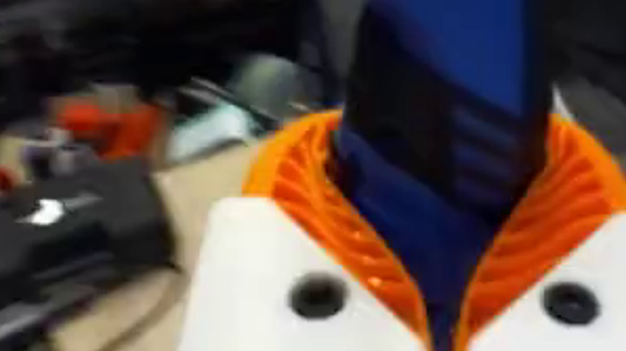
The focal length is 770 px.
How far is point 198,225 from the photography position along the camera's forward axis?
103.7 cm

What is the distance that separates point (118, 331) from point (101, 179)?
0.23m

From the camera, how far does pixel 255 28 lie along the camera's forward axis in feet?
8.69

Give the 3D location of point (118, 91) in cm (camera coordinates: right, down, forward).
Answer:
(-36.8, -16.5, 153.0)

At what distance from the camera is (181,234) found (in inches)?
40.51

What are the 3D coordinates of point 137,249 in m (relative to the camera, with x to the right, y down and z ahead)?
(-0.202, 0.084, 0.954)

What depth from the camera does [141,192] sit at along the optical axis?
1.01 m

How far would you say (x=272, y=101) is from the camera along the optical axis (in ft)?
4.56

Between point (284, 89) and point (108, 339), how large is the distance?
2.122ft

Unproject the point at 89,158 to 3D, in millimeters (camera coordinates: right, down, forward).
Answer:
(-332, -29, 1218)

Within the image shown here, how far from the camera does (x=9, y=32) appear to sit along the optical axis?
2734mm

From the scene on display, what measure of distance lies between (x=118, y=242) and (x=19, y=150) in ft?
1.43

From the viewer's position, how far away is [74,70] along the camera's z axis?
260.5 cm

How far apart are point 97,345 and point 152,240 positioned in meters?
0.13

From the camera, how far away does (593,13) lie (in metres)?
1.67

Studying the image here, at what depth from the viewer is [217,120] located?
4.149 feet
